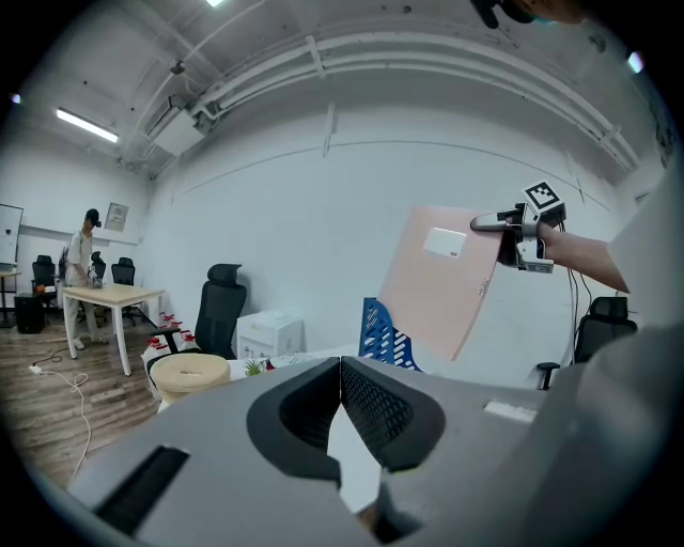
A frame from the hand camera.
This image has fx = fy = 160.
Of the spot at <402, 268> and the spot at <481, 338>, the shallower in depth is the spot at <402, 268>.
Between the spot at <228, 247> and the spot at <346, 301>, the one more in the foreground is the spot at <346, 301>.
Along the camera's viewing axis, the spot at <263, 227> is 47 inches out.
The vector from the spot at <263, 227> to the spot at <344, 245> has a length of 27 inches.
